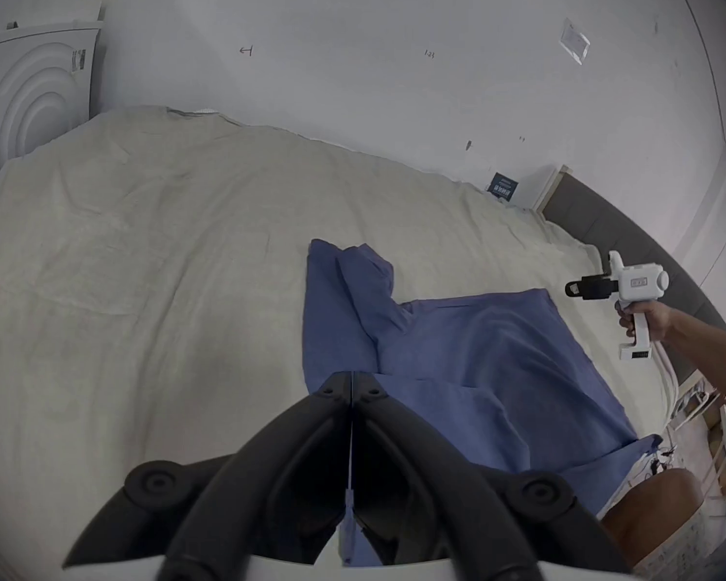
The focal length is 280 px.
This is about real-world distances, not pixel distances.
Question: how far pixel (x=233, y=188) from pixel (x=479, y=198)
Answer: Around 36.0 inches, point to point.

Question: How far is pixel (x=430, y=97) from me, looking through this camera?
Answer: About 34.4 inches from the camera.

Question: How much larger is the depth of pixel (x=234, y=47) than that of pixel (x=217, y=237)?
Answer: Something like 11.5 inches.

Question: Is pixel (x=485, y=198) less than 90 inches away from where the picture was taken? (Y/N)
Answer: Y

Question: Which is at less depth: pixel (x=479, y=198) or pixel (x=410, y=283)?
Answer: pixel (x=410, y=283)

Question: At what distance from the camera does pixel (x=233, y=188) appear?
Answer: 16.6 inches or so.

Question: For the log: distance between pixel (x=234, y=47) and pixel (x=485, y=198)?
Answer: Close to 44.8 inches.

